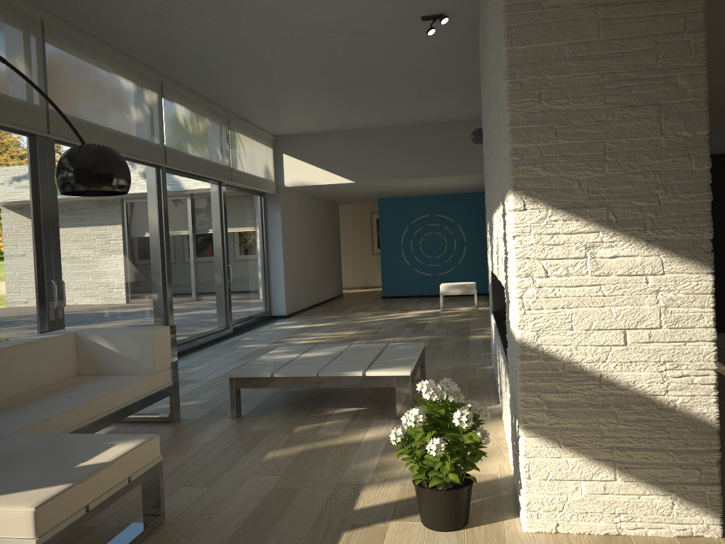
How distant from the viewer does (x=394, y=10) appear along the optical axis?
518 cm

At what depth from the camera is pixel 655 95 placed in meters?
2.25

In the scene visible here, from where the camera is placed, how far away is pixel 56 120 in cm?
494

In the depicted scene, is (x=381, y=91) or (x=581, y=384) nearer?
(x=581, y=384)

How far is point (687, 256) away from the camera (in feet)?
7.38

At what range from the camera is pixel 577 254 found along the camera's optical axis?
2.30m

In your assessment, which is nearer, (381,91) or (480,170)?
(381,91)

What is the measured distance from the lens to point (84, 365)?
402 centimetres

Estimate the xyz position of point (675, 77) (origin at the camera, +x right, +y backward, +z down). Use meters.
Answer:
(1.12, -2.24, -0.67)

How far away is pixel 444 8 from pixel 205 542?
4.41 m

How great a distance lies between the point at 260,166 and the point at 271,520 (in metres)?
7.71

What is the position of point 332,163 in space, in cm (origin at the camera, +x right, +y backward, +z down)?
(-49, -1032, -165)

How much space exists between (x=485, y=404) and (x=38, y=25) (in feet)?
14.3

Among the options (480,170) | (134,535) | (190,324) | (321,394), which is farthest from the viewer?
(480,170)

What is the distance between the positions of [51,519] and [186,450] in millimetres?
1654

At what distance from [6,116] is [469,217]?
10140 mm

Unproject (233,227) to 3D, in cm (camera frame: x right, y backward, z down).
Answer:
(-189, -918, -54)

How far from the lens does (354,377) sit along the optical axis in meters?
4.06

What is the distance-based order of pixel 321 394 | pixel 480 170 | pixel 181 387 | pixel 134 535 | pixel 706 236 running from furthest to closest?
pixel 480 170 > pixel 181 387 > pixel 321 394 > pixel 134 535 > pixel 706 236

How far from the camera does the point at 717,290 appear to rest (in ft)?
22.6

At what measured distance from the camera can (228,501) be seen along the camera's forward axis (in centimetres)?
281

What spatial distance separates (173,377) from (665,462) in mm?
3039

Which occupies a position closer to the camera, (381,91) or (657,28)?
(657,28)
